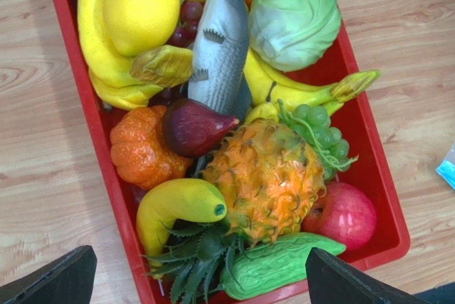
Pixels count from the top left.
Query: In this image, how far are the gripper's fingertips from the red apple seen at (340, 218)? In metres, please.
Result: 0.288 m
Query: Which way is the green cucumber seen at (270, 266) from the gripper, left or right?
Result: right
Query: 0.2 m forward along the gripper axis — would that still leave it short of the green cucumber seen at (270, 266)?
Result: nope
